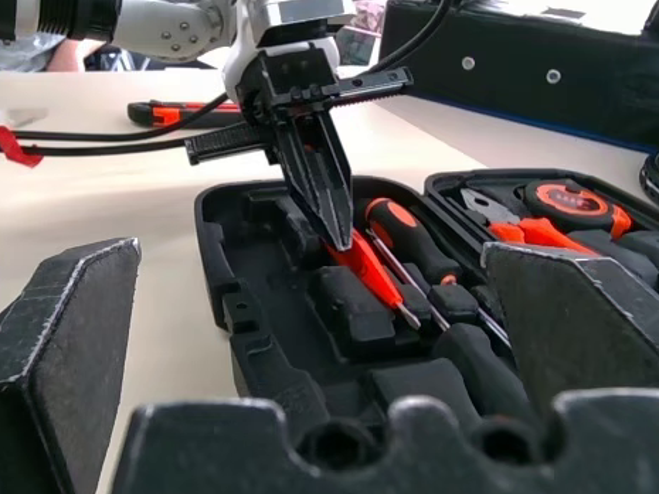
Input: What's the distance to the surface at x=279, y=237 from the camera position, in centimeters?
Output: 31.3 cm
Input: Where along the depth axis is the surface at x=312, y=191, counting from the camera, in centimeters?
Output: 27.9 cm
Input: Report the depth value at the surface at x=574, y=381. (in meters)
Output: 0.079 m
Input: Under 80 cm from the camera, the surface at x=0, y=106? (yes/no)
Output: yes
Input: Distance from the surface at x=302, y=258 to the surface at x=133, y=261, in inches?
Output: 7.5 in
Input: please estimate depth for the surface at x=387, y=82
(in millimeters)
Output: 291 mm
